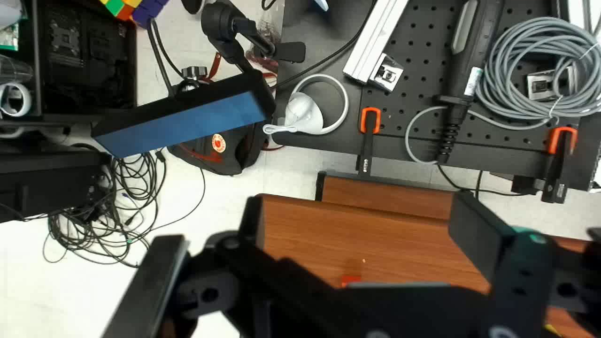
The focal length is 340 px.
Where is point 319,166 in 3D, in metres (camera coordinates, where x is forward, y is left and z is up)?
(1.354, -0.068, 0.016)

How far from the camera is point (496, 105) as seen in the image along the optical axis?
49.9cm

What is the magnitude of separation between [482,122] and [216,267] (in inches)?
20.44

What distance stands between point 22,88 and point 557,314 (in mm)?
1493

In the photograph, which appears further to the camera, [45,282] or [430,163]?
[45,282]

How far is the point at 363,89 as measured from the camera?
549 millimetres

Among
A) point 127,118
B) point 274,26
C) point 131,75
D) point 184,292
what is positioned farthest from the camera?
point 131,75

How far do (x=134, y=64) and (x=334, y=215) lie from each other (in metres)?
1.371

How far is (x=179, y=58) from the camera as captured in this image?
4.652 feet

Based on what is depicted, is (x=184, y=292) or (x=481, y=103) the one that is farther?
(x=481, y=103)

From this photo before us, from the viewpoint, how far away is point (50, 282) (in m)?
1.670

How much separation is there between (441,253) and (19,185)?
1.381m

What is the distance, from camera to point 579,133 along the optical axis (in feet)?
1.637

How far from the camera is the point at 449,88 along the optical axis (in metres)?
0.501

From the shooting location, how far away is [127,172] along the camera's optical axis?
1.534 metres

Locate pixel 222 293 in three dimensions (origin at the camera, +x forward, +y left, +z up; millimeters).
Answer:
(114, 26, -41)

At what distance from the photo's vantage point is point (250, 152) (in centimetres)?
126.0

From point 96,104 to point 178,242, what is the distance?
156.8 centimetres

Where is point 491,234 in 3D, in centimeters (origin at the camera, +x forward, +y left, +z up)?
(12.8, -7.0, -2.4)

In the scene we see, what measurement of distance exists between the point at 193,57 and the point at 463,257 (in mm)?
1268

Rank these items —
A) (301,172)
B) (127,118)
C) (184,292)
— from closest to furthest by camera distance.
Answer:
1. (184,292)
2. (127,118)
3. (301,172)

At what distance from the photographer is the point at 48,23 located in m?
1.190

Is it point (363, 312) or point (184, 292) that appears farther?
point (184, 292)
